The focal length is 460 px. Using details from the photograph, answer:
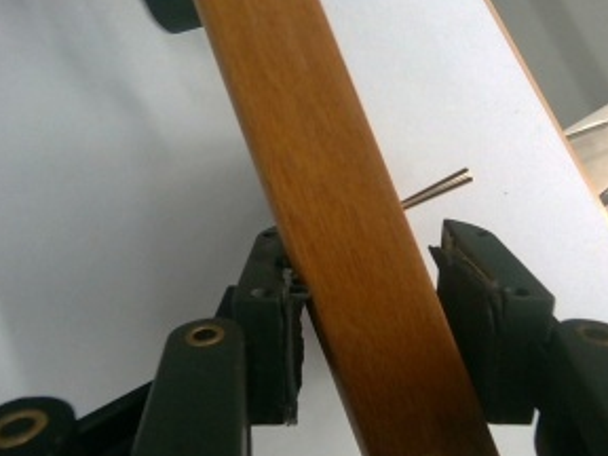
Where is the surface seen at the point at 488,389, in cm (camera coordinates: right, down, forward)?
(3.2, 2.8, 7.7)

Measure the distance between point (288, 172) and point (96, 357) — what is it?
12.3 cm

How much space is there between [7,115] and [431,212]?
0.22m

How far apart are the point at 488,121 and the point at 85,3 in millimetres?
288

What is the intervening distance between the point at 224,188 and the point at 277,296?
0.497ft

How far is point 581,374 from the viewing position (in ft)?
0.20

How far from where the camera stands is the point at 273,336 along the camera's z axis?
0.241 ft

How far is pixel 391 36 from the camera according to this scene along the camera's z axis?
0.33 m

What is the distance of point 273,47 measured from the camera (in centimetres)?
8.7

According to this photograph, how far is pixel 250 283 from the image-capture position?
7.9 cm

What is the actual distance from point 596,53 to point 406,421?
69.10 inches

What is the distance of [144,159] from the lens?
0.20 m

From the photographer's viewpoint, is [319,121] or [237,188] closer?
[319,121]

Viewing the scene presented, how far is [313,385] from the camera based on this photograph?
20.1cm

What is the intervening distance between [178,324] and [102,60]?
0.12m

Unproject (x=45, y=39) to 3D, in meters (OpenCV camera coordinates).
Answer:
(-0.110, -0.081, 0.203)

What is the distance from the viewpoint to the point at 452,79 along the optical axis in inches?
14.02

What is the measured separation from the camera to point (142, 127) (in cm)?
21.0

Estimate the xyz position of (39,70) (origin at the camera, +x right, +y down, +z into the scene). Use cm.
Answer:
(-10.9, -6.5, 19.6)

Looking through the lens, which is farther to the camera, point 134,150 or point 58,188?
point 134,150

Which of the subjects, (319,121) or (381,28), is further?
(381,28)

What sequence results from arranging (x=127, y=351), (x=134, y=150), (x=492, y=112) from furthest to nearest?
(x=492, y=112) → (x=134, y=150) → (x=127, y=351)

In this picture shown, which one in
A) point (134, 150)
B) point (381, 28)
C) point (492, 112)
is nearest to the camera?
point (134, 150)
